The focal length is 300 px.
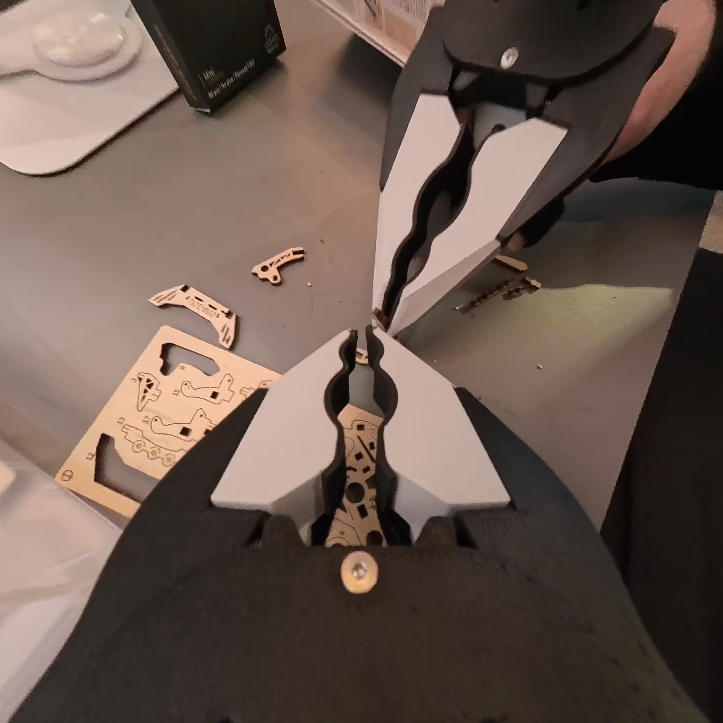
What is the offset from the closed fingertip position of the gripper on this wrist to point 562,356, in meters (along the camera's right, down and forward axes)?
(0.123, 0.012, 0.034)

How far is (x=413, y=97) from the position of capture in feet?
0.433

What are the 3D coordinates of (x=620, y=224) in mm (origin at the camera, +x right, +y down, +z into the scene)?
(188, -100, 220)

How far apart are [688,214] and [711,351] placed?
113 mm

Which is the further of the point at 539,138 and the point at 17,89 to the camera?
the point at 17,89

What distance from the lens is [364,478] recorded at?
6.15 inches

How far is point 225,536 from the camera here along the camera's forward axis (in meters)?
0.058

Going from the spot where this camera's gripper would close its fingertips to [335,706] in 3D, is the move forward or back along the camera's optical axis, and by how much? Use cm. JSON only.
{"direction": "back", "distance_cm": 11.5}

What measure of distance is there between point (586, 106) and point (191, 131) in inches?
9.91

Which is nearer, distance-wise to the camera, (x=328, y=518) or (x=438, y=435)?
(x=438, y=435)

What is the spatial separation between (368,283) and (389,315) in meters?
0.048

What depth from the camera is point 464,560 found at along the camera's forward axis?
0.050 m

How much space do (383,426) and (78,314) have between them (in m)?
0.201

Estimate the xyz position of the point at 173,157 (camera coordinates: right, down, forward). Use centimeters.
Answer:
(-13.5, -14.6, 21.8)

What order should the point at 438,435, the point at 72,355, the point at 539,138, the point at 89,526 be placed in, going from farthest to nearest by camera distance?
the point at 72,355 > the point at 89,526 > the point at 539,138 > the point at 438,435

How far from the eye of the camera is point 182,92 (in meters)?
0.222

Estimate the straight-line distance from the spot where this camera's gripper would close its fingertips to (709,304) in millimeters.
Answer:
241

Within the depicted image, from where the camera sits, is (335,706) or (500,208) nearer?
(335,706)

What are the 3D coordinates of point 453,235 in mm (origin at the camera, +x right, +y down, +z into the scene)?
(38, -53, 127)

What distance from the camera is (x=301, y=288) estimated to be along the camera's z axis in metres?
0.191

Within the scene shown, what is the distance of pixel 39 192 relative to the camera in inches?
7.96

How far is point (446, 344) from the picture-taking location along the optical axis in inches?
7.24

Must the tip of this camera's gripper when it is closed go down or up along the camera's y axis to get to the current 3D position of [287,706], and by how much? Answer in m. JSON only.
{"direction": "down", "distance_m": 0.058}

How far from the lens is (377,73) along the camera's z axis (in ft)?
0.845

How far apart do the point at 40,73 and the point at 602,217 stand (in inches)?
16.97

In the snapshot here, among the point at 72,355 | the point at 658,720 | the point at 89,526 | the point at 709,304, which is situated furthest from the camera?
the point at 709,304

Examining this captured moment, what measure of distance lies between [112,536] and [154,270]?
0.146m
